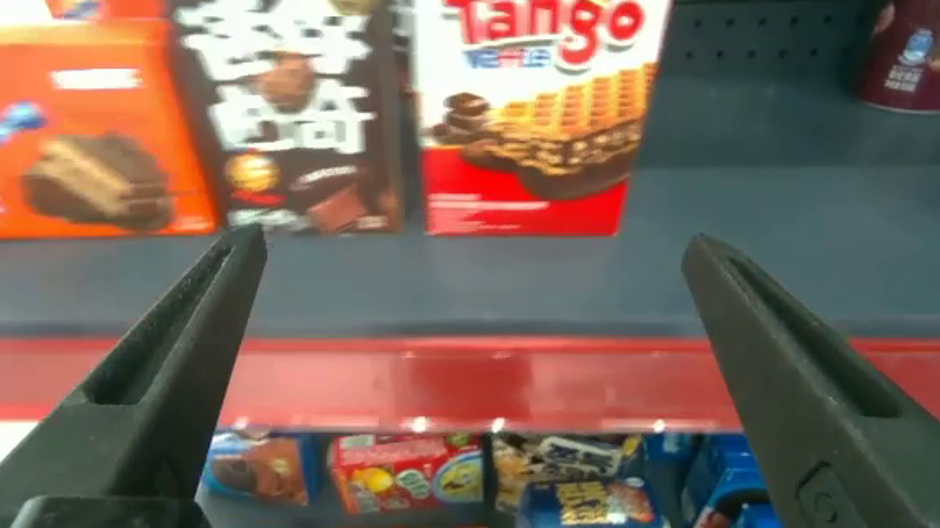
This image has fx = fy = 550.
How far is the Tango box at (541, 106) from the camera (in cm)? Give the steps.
Real size ≈ 9.8 cm
Endpoints: (419, 106), (648, 106)
Size in pixels = 648 - 419 = 229 px
Depth = focal length · real size / size in pixels = 550 · 9.8 / 229 = 23.5 cm
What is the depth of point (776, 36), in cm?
42.4
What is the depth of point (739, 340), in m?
0.100
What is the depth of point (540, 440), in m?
0.487
